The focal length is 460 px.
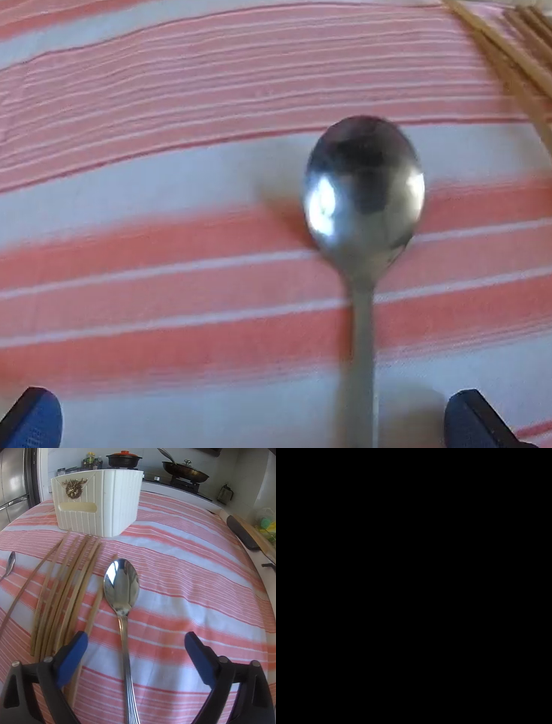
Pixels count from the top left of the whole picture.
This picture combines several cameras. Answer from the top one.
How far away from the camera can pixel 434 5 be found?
0.654 feet

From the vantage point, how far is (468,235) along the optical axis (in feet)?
0.440

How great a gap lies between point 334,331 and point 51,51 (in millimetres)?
184

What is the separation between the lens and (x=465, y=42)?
0.183 metres

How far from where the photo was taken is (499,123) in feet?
0.518

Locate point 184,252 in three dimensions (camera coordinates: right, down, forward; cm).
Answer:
(-2.7, 0.8, 13.5)

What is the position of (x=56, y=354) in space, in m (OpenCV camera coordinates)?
(-0.063, 0.037, 0.119)

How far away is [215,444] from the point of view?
0.346 feet

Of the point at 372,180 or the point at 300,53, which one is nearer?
the point at 372,180

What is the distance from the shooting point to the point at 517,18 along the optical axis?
0.636ft

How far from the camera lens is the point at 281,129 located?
0.520 ft

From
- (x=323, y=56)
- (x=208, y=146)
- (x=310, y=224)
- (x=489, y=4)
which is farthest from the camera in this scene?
(x=489, y=4)

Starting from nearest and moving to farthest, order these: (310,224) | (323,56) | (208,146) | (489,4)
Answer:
1. (310,224)
2. (208,146)
3. (323,56)
4. (489,4)

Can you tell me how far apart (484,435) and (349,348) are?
0.044 metres

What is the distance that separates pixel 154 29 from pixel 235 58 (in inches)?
1.90

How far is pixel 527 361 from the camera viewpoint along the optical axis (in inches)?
4.42

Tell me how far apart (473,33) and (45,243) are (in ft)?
0.647

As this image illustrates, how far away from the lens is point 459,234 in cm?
13.4

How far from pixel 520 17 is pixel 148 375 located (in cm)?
23.1

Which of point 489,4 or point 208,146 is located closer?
point 208,146

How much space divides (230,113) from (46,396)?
0.369ft

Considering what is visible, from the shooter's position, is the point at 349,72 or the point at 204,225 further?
the point at 349,72

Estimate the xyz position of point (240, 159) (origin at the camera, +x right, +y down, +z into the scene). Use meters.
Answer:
(-0.012, -0.022, 0.152)
